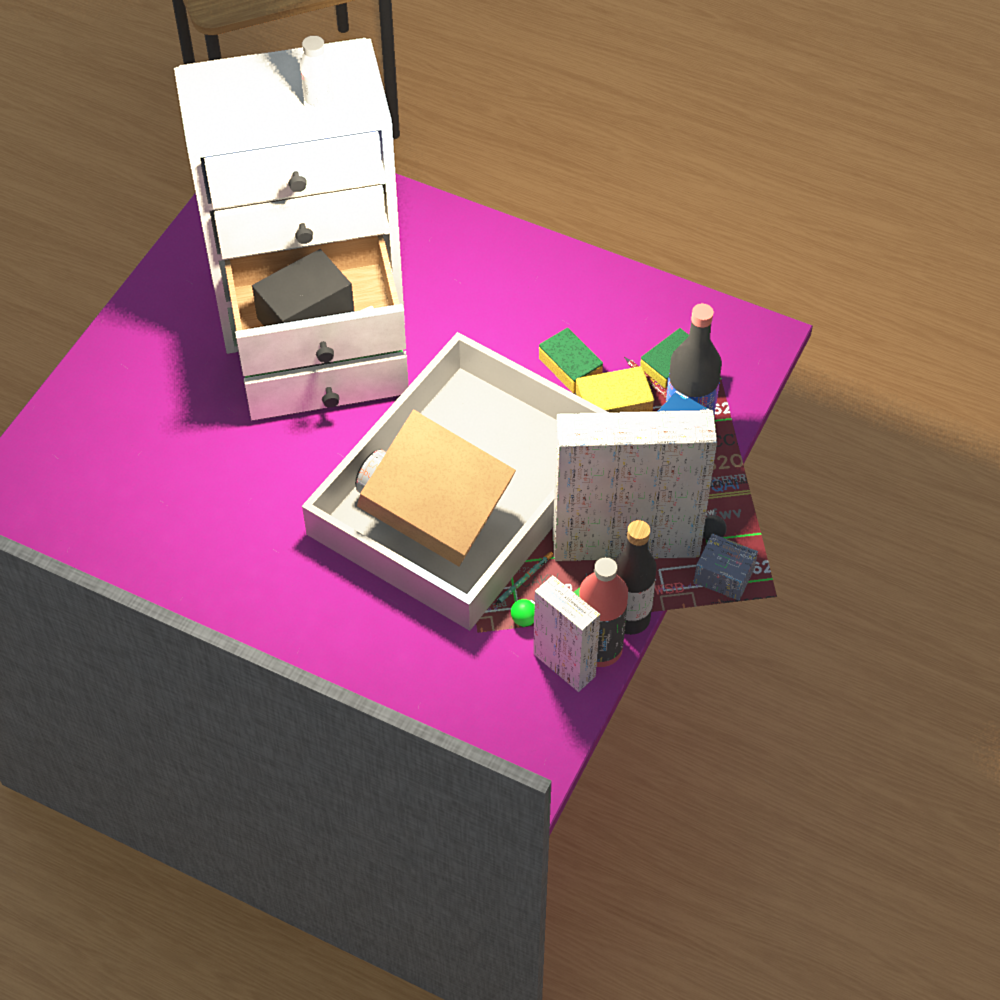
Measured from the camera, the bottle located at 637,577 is 2.68 m away.
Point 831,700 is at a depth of 3.60 m.
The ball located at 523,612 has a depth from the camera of 2.78 m.
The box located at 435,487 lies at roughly 2.79 m from the camera.
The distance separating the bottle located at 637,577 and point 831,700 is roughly 1.04 m.
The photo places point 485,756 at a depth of 2.47 m.
